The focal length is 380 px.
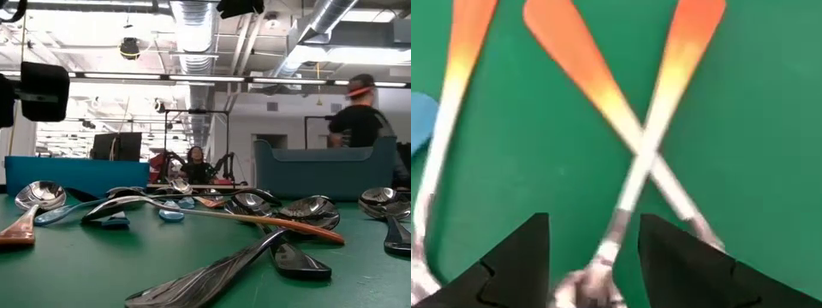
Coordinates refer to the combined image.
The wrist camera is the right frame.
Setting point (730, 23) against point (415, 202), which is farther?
point (730, 23)

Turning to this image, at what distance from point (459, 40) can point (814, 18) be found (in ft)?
0.47

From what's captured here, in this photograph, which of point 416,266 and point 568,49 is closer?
point 416,266

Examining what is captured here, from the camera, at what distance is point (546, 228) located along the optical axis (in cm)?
9.4

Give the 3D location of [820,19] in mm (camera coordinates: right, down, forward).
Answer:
(78, -53, 163)

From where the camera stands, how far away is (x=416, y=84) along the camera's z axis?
0.490ft

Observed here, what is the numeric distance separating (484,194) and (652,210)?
0.06m

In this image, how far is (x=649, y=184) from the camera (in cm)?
14.5

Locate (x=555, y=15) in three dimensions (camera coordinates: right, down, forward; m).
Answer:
(-0.026, -0.057, 0.157)

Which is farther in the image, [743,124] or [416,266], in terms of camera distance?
[743,124]

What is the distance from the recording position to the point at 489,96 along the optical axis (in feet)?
0.49

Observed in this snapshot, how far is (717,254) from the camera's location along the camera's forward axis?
0.08m

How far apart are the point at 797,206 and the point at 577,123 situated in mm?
84

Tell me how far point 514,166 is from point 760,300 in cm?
10.3

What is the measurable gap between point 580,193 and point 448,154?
5.4 centimetres

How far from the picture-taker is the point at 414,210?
13.5 centimetres

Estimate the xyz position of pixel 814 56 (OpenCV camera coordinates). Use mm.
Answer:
(74, -37, 160)

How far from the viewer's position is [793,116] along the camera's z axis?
153mm

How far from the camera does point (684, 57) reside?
0.15m

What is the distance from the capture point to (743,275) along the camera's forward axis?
7.3cm
